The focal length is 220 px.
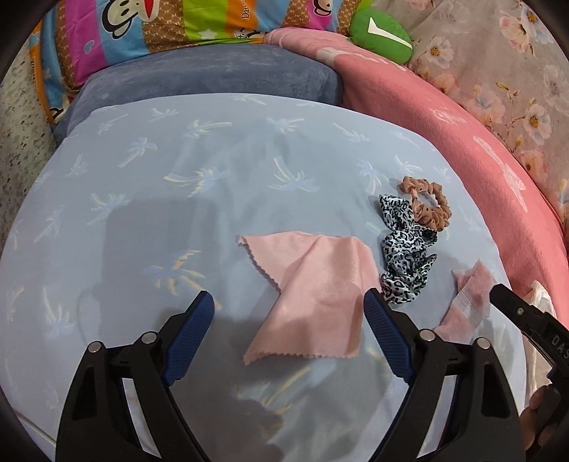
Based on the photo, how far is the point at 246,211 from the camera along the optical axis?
16.0cm

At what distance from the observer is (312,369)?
0.358ft

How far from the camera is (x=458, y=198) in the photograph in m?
0.250

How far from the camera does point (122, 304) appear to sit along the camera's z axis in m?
0.105

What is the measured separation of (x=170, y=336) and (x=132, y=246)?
3.60 inches

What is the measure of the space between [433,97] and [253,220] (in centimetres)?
65.1

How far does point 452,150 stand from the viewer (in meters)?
0.339

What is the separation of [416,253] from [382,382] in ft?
0.332

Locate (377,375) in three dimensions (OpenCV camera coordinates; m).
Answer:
(0.057, 0.092, 0.111)

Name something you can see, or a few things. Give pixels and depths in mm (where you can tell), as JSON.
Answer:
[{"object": "pink wrapper", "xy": [469, 295], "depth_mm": 141}, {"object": "flat pink cloth", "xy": [320, 280], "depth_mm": 129}, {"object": "pale blue palm-print sheet", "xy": [142, 199], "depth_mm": 149}, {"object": "green cushion", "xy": [380, 36]}, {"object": "blue-grey pillow", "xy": [213, 75], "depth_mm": 349}]

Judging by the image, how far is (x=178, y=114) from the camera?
0.223m

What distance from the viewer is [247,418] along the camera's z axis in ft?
0.286

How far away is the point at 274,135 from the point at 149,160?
0.132 meters

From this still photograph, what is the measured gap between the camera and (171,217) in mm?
145

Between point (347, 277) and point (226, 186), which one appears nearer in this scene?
point (347, 277)

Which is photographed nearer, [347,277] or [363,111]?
[347,277]

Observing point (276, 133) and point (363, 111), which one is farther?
point (363, 111)

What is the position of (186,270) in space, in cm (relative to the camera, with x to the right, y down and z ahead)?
(-6.5, 2.5, 12.7)
